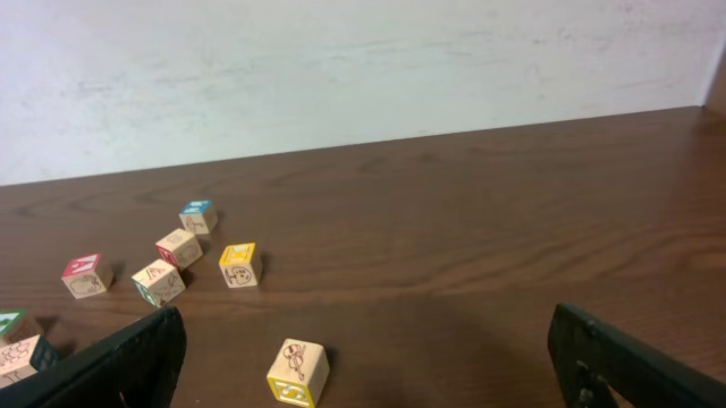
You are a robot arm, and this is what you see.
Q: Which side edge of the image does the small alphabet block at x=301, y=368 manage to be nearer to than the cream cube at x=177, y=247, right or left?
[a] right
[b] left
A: a
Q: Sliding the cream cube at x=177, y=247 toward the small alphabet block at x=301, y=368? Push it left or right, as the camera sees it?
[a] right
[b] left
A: a
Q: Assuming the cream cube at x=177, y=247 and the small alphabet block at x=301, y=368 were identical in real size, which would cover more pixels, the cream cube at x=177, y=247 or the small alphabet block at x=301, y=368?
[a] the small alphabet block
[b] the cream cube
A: a
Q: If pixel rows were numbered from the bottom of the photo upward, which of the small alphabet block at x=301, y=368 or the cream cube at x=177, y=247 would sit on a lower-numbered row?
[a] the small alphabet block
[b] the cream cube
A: a
